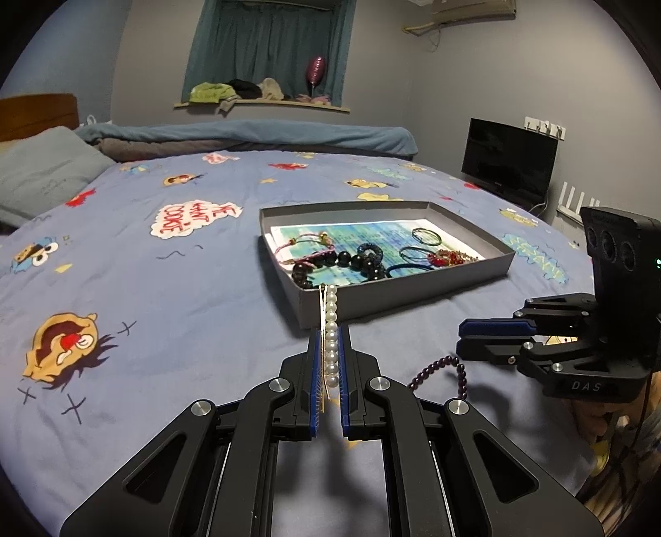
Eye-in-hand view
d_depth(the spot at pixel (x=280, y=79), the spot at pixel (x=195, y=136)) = 1.278 m
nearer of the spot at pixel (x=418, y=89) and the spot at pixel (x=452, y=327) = The spot at pixel (x=452, y=327)
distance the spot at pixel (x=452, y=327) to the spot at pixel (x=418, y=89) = 2.758 m
